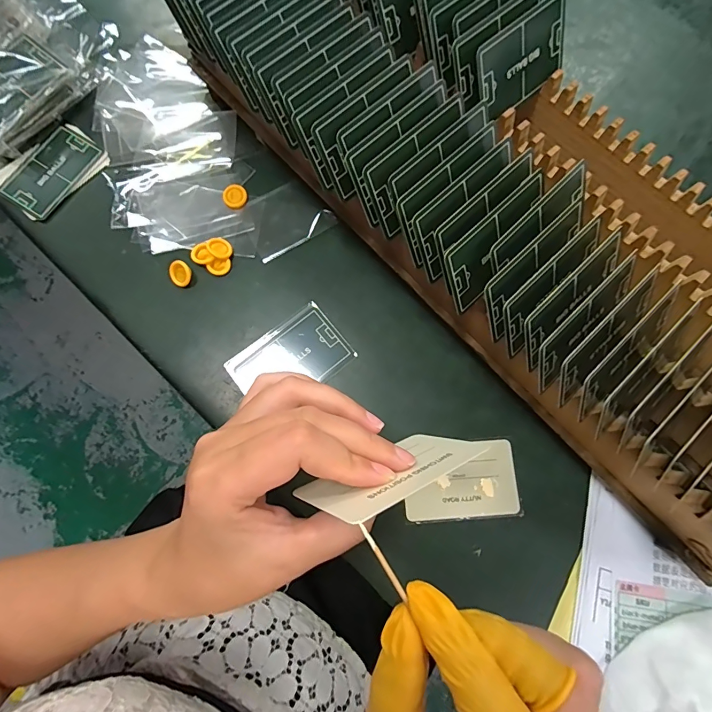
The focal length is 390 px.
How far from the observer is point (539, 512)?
29.3 centimetres

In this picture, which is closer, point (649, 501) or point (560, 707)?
point (560, 707)

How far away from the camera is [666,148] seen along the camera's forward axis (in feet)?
1.167

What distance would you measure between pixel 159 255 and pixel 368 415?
0.247 meters

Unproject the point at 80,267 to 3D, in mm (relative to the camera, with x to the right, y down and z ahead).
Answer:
(-229, -74, 328)

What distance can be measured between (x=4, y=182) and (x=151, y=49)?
18.4cm

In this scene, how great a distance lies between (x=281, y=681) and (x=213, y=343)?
0.277m

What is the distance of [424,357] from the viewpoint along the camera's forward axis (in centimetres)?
31.6

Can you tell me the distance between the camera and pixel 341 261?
0.334 m

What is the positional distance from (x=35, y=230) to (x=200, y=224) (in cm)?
14.2

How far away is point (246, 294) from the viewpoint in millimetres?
331

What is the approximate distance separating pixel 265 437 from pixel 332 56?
242 mm

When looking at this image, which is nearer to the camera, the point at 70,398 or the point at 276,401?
the point at 276,401

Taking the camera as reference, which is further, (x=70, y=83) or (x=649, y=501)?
(x=70, y=83)

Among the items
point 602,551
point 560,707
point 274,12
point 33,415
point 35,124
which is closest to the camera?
point 560,707

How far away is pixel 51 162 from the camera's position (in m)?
0.351

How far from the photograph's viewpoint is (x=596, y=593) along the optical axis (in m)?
0.280

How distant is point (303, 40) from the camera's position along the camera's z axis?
25.1 centimetres

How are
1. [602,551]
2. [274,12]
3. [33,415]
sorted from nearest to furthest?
[274,12] < [602,551] < [33,415]

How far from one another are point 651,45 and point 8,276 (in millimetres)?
1499

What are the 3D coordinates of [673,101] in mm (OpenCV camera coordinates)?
(296, -237, 366)

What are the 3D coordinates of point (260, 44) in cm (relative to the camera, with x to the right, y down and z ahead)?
(-6.1, -19.9, 25.0)

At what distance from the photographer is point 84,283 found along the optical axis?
0.326 meters
